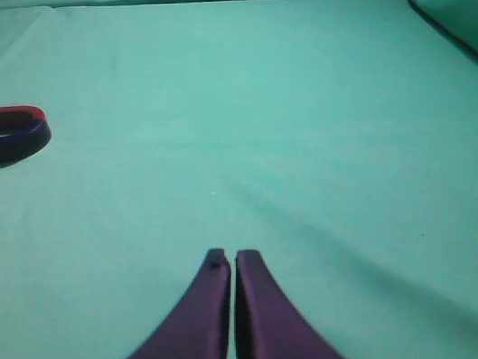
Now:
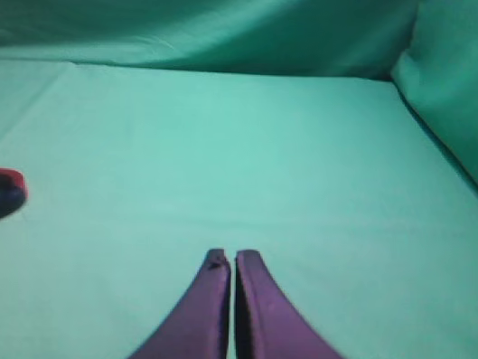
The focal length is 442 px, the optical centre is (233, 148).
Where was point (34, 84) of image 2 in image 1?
[10, 31]
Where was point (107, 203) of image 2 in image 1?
[94, 133]
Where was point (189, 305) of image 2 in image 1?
on the gripper
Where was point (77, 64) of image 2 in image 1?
[54, 7]
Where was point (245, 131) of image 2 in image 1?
[241, 53]
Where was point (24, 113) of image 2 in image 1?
[0, 58]
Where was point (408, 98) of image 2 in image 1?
[419, 2]
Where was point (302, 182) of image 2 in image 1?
[308, 95]
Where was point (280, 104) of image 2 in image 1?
[278, 24]
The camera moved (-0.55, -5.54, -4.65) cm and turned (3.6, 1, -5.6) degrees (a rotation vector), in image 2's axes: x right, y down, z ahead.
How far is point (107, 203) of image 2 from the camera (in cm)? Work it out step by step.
In image 1: (94, 133)
Lens distortion: small
Corrected for the turn = (94, 133) rotated by (-3.6, -1, 5.6) degrees = (86, 147)
Parallax in y = 147 - 203 = -56 px
Pixels from centre = 147 - 148 = -1 px
Depth = (focal length * move down - pixels from centre * move ahead) / parallax = (442 * (-5.54) - (-1) * (-4.65)) / (-56) = (-2448.68 - 4.65) / (-56) = -2453.33 / (-56) = 43.8 cm
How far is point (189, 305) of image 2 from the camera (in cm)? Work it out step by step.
In image 1: it moves with the camera, so can't triangulate
Estimated depth: about 8.4 cm
